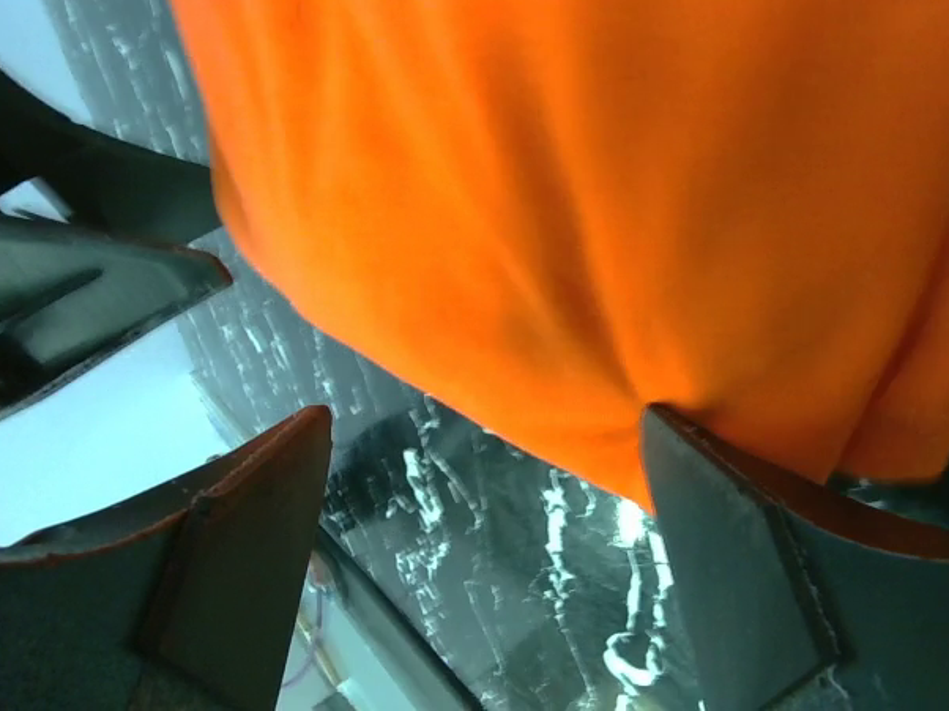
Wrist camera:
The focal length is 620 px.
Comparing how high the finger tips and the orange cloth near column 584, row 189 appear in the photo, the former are lower.
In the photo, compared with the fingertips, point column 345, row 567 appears lower.
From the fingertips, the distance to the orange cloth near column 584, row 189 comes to 6 centimeters.
